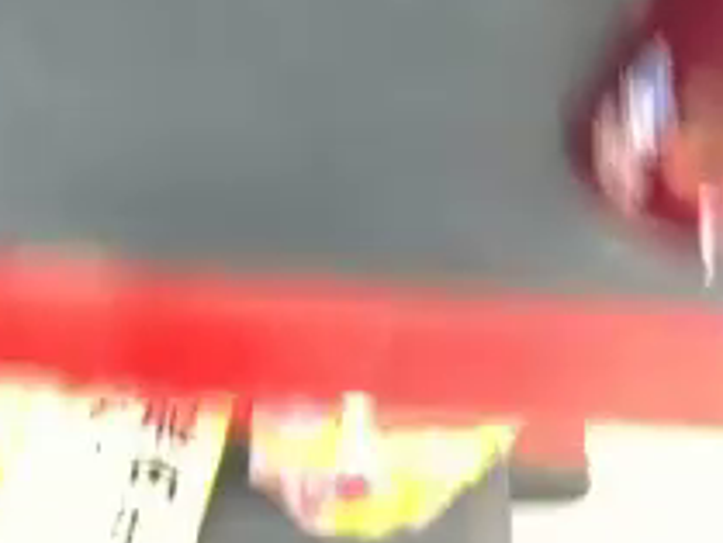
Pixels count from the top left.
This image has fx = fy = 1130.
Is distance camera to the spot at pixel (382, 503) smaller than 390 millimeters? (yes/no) No.
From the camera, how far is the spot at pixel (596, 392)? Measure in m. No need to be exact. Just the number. 0.32
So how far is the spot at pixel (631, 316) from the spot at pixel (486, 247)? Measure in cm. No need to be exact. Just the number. 4
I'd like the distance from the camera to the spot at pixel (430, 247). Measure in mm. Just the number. 301
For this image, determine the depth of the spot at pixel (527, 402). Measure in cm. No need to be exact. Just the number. 32
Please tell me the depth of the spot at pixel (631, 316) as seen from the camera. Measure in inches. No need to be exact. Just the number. 12
